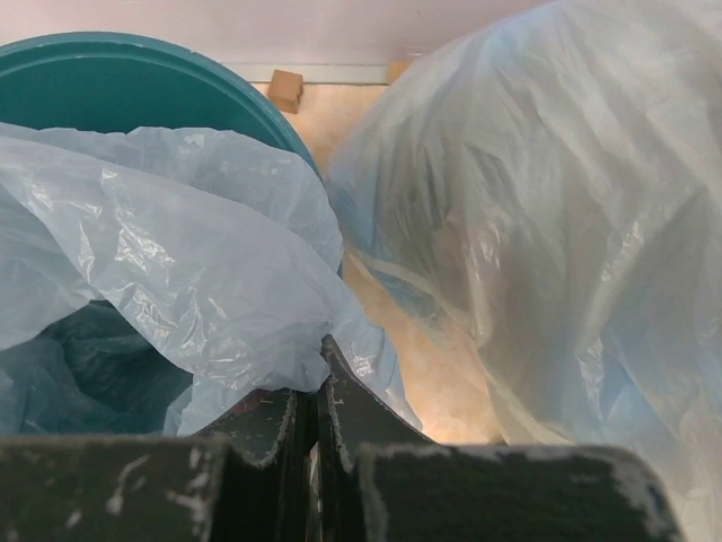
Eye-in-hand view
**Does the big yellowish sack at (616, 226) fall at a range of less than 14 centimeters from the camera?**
No

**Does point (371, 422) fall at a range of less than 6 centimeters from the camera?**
No

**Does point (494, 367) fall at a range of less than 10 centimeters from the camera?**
No

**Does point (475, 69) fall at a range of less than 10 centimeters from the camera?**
No

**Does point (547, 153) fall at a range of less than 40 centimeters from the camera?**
Yes

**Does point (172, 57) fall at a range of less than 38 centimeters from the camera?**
Yes

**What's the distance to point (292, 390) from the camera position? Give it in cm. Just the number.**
9.7

